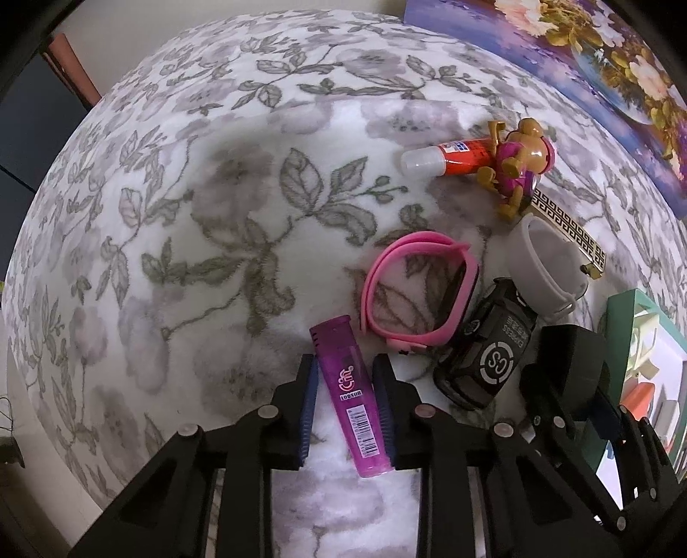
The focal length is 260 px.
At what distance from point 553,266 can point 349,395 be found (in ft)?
0.476

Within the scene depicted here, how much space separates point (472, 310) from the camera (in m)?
0.127

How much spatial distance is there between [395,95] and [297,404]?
8.68 inches

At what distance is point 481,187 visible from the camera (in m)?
0.143

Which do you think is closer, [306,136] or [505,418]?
[505,418]

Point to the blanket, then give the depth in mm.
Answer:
(193, 215), 144 mm

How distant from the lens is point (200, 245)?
140 millimetres

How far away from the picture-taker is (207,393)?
4.82 inches

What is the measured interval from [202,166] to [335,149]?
9.5 centimetres

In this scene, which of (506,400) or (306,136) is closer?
(506,400)

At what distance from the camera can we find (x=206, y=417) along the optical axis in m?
0.120

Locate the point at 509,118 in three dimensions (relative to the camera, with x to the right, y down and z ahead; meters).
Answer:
(0.135, -0.143, 0.145)

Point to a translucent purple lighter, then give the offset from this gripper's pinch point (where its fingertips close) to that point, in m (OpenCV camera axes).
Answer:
(350, 395), offset (0.004, 0.010, -0.019)

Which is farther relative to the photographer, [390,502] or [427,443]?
[390,502]

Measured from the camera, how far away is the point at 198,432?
6.5cm

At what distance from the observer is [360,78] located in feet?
0.560

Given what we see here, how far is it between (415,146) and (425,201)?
1.80 inches

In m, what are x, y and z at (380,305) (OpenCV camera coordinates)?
(0.019, 0.006, 0.130)

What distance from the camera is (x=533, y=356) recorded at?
0.121 m
